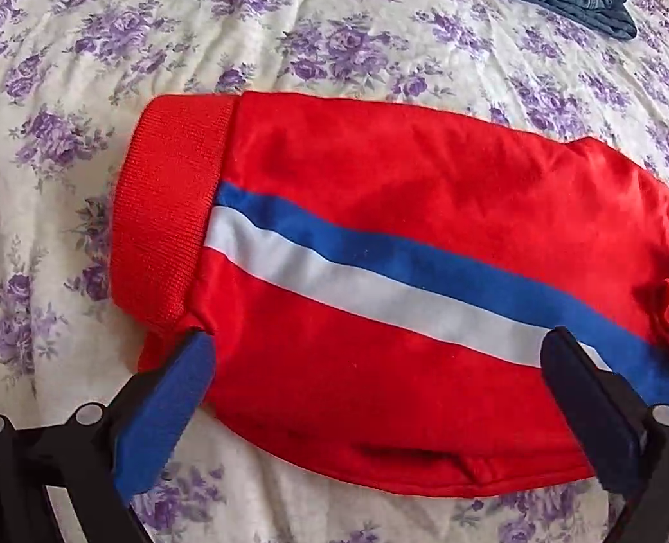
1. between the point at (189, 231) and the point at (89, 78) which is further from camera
the point at (89, 78)
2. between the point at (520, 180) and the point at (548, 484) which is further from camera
the point at (520, 180)
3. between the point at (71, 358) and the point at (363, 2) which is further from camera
the point at (363, 2)
